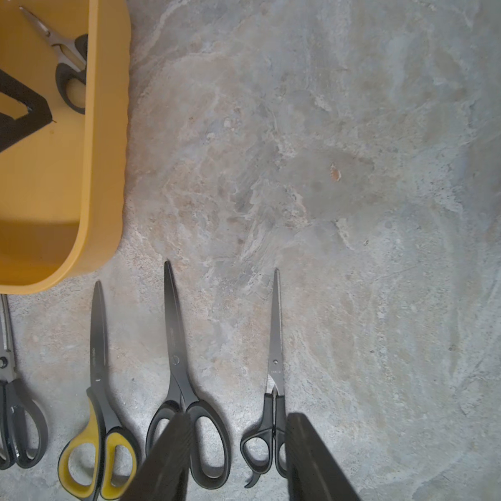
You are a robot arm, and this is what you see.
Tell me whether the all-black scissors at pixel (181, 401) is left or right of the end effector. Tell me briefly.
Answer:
left
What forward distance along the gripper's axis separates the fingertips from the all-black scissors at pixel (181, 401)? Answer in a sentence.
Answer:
The all-black scissors at pixel (181, 401) are 0.10 metres ahead.
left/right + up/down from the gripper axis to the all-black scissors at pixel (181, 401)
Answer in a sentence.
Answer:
Aligning the claw with the all-black scissors at pixel (181, 401) in the gripper's own frame takes 0.05 metres to the left and 0.11 metres down.
